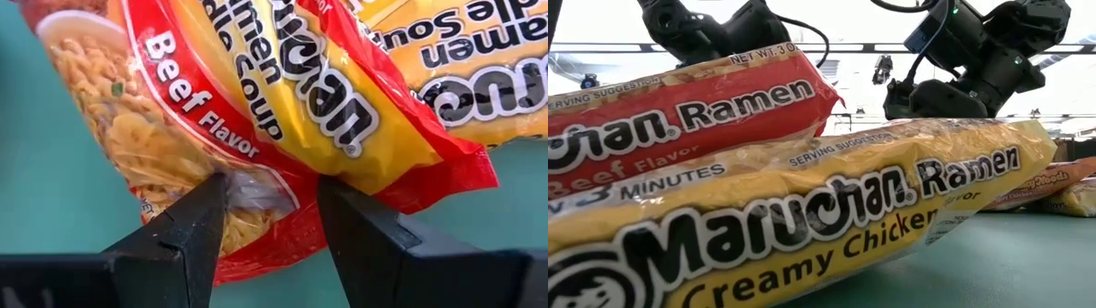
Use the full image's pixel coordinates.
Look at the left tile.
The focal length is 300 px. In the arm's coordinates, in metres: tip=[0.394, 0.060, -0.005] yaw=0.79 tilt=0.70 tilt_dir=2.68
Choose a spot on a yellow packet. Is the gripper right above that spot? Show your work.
Yellow packet: pixel (437, 58)
Where the gripper would land: (281, 192)
Offset right in the image ~ 0.054 m
Offset up in the image ~ 0.038 m
Image right, in the arm's axes = (cos(yaw), sin(yaw)) = (cos(0.79), sin(0.79)) = (0.704, 0.710)
Image up, in the arm's axes = (-sin(yaw), cos(yaw)) = (-0.710, 0.704)
Move = offset right * image right + offset up * image up = 0.054 * (0.704, 0.710) + 0.038 * (-0.710, 0.704) = (0.011, 0.065) m
Goal = tip + move = (0.394, 0.060) + (0.011, 0.065) = (0.405, 0.125) m
Length of the move = sqrt(0.011**2 + 0.065**2) = 0.066 m
Lined up (within 0.02 m)? 0.066 >= 0.02, so no
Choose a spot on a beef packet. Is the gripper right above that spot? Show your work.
Beef packet: pixel (232, 114)
Where the gripper would land: (281, 192)
Offset right in the image ~ -0.009 m
Offset up in the image ~ 0.021 m
Image right, in the arm's axes = (cos(yaw), sin(yaw)) = (cos(0.79), sin(0.79)) = (0.704, 0.710)
Image up, in the arm's axes = (-sin(yaw), cos(yaw)) = (-0.710, 0.704)
Move = offset right * image right + offset up * image up = -0.009 * (0.704, 0.710) + 0.021 * (-0.710, 0.704) = (-0.021, 0.008) m
Goal = tip + move = (0.394, 0.060) + (-0.021, 0.008) = (0.373, 0.068) m
Length of the move = sqrt((-0.021)**2 + 0.008**2) = 0.022 m
Lined up (within 0.02 m)? 0.022 >= 0.02, so no
